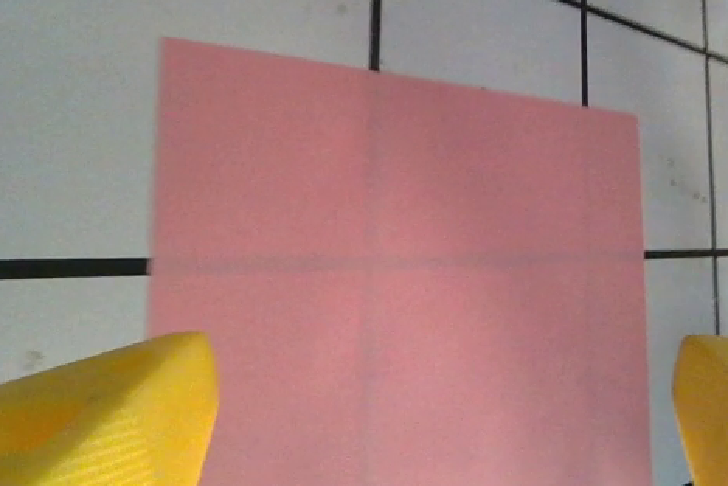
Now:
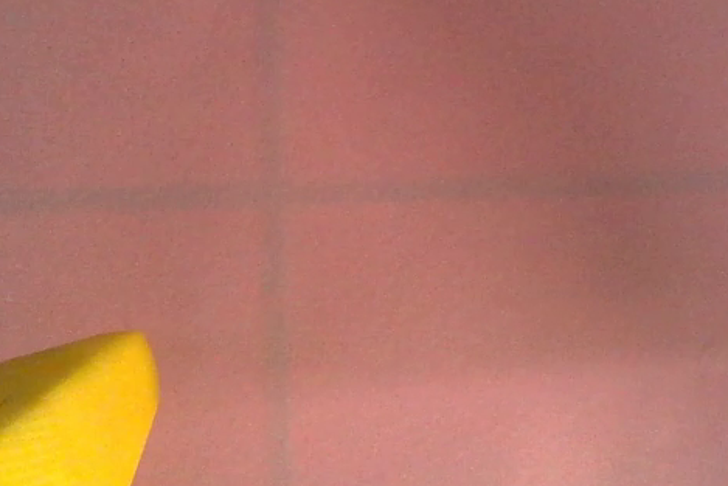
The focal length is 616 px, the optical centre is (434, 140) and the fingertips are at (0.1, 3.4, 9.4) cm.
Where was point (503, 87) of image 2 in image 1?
[478, 202]
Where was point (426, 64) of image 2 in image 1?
[445, 187]
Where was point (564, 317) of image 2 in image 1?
[500, 340]
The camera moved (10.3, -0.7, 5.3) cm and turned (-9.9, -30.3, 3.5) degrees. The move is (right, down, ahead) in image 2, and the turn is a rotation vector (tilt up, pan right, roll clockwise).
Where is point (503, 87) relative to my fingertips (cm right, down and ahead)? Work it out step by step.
In image 1: (478, 202)
Lens distortion: small
With the camera's turn undone = (478, 202) rotated by (9.9, 30.3, -3.5) degrees = (857, 79)
Shift in x = 857 − 503 = 354 px
Pixels from centre = 857 − 434 = 423 px
Depth = (focal length × move right − pixels from centre × move ahead) ÷ shift = (616 × 10.3 − 423 × 5.3) ÷ 354 = (6344.8 − 2241.9) ÷ 354 = 4102.9 ÷ 354 = 11.6 cm
Right of the camera = (x − centre x) × depth ÷ focal length = (503 − 434) × 11.6 ÷ 616 = 1.3 cm
Down from the camera = (y − centre y) × depth ÷ focal length = (87 − 140) × 11.6 ÷ 616 = -1.0 cm
Offset = (right, down, depth) − fingertips = (1.3, -1.0, 11.6) − (0.1, 3.4, 9.4) = (1.2, -4.4, 2.2) cm
If I closed now, would that point be between the fingertips? no
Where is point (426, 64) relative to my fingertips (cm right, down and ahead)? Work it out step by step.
In image 1: (445, 187)
Lens distortion: small
With the camera's turn undone = (445, 187) rotated by (9.9, 30.3, -3.5) degrees = (810, 64)
Shift in x = 810 − 426 = 384 px
Pixels from centre = 810 − 434 = 376 px
Depth = (focal length × move right − pixels from centre × move ahead) ÷ shift = (616 × 10.3 − 376 × 5.3) ÷ 384 = (6344.8 − 1992.8) ÷ 384 = 4352 ÷ 384 = 11.3 cm
Right of the camera = (x − centre x) × depth ÷ focal length = (426 − 434) × 11.3 ÷ 616 = -0.1 cm
Down from the camera = (y − centre y) × depth ÷ focal length = (64 − 140) × 11.3 ÷ 616 = -1.4 cm
Offset = (right, down, depth) − fingertips = (-0.1, -1.4, 11.3) − (0.1, 3.4, 9.4) = (-0.2, -4.8, 1.9) cm
If I closed now, would that point be between the fingertips? no
